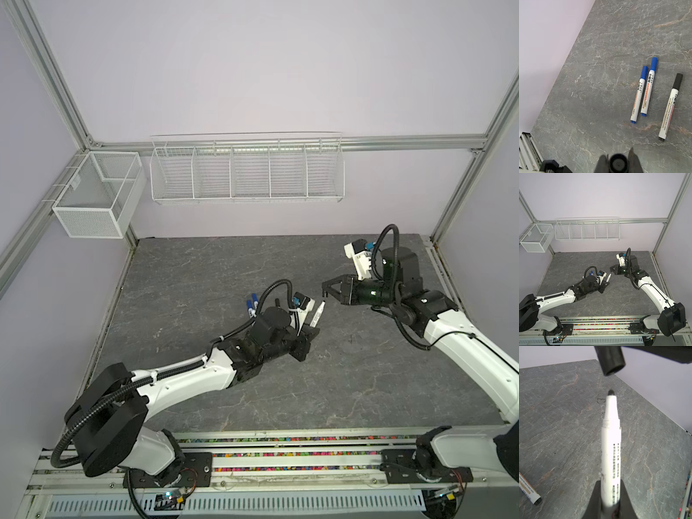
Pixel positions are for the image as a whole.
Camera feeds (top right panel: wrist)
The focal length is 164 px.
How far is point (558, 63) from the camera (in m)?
0.744
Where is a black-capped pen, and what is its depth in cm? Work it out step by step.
Location: (670, 107)
Edges: (661, 140), (679, 73)
Span in the image = sqrt((679 - 661)^2 + (140 - 73)^2) = 69 px
Actual span ≈ 13.6 cm
Depth = focal length * actual span / span in the image = 164 * 13.6 / 69 = 32.3 cm
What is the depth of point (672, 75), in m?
0.376
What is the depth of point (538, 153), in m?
0.594
